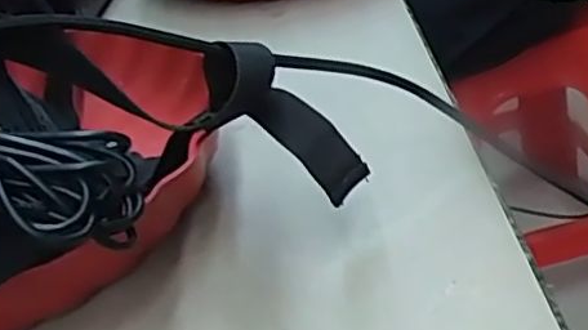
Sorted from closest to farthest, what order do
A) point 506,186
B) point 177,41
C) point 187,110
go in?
1. point 177,41
2. point 187,110
3. point 506,186

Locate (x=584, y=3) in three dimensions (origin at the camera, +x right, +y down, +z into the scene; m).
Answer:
(0.392, -0.218, 0.948)

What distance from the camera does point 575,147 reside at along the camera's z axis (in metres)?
1.449

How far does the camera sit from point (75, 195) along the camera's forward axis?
0.266 m

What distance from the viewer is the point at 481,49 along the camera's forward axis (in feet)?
2.968

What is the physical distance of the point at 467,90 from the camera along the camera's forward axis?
3.177 feet

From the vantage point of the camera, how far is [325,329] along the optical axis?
31.0 cm

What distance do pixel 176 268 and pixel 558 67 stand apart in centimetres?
79.9

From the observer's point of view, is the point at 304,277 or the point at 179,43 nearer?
the point at 179,43

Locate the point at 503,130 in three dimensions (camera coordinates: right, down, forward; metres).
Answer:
(0.393, -0.063, 1.353)

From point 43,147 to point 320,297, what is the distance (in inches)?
5.16

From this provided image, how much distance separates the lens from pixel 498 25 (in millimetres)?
883

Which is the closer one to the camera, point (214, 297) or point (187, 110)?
point (214, 297)

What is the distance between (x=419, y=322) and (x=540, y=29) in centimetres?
73.4

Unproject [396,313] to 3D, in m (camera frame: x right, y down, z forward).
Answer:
(0.043, 0.062, 0.309)

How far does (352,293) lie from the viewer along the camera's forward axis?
32.6 centimetres

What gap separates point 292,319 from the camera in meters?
0.320

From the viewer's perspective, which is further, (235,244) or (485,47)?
(485,47)

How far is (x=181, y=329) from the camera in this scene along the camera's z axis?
325 mm

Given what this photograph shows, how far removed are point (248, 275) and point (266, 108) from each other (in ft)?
0.258

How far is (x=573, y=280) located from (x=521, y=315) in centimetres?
97.2

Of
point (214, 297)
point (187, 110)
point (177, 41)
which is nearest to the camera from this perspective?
point (177, 41)
